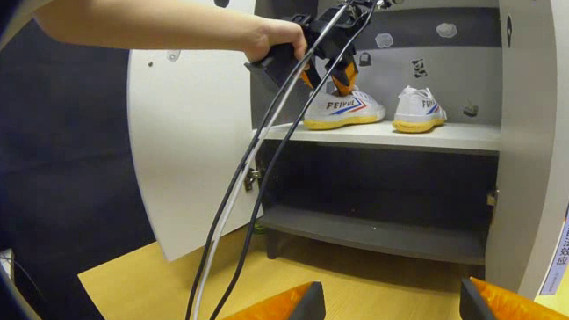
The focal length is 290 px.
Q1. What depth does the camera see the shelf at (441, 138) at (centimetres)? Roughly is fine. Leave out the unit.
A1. 35

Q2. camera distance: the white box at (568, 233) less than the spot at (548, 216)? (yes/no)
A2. no

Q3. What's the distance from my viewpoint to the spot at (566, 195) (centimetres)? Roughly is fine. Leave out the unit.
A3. 9

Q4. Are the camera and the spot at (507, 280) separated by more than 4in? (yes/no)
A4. yes

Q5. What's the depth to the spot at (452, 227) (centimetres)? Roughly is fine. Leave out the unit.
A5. 44

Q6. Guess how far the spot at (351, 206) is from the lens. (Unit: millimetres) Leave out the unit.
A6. 626

